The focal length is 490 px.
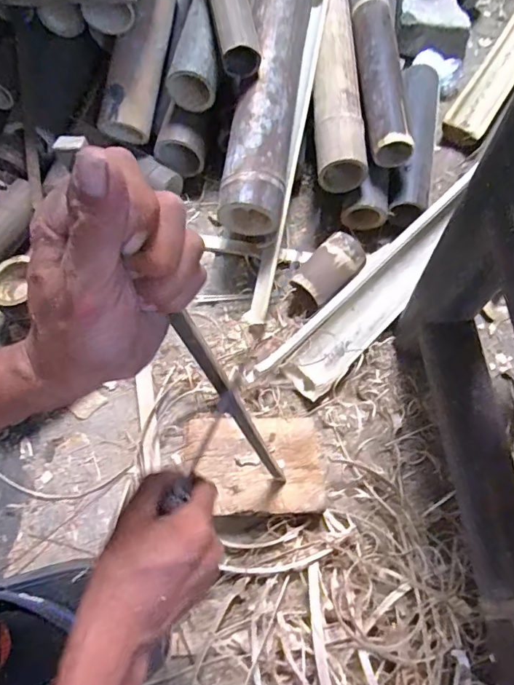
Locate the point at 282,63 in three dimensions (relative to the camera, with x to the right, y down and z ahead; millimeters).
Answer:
(36, -380, 667)

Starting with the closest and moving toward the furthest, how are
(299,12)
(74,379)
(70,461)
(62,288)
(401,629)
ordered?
(62,288) < (74,379) < (401,629) < (70,461) < (299,12)

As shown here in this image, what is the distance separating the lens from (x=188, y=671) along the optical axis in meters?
0.550

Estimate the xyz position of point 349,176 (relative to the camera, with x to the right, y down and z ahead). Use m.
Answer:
(0.127, -0.226, 0.662)

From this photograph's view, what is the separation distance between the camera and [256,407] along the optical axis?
2.127 ft

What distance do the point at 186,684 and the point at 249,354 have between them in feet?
1.266

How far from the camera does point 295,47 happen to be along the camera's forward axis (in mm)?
680

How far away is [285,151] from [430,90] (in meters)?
0.300

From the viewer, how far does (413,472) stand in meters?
0.615

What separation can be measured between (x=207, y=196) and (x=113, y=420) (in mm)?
368

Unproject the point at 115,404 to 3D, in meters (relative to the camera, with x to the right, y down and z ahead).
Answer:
(-0.185, 0.081, 0.659)

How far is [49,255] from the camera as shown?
234mm

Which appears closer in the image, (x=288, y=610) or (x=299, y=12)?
(x=288, y=610)

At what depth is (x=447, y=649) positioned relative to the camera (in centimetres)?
49.5

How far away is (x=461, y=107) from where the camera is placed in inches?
31.01

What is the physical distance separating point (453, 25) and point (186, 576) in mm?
900

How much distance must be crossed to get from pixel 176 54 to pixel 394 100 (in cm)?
30.8

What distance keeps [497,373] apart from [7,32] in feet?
2.837

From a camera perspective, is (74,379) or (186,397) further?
(186,397)

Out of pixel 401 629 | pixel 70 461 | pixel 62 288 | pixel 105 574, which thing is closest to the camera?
pixel 62 288

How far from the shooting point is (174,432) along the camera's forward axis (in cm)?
63.2

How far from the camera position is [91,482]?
2.054ft

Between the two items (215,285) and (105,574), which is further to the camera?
(215,285)
